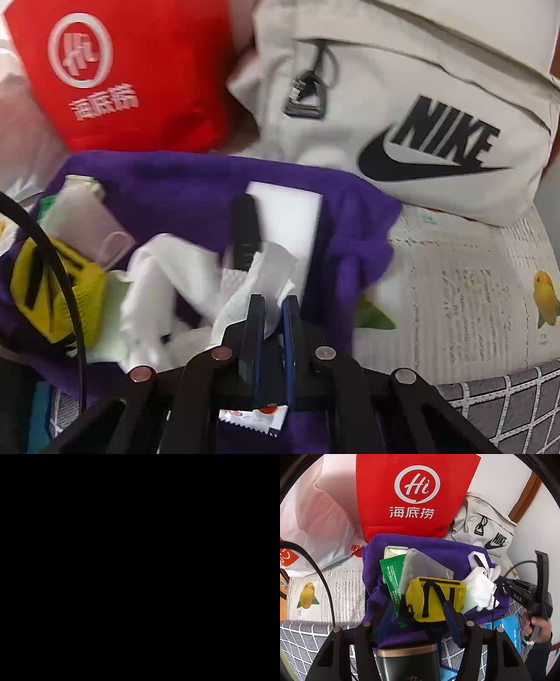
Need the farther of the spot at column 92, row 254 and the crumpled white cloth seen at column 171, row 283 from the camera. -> the spot at column 92, row 254
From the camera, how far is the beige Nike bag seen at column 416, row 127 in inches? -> 6.1 inches
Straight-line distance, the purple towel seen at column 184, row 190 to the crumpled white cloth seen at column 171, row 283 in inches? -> 5.0 inches
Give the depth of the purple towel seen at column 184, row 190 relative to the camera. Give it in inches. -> 8.7 inches
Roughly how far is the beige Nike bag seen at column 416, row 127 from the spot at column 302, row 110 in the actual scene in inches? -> 3.3 inches
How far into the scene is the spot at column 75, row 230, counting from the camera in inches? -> 6.3 inches
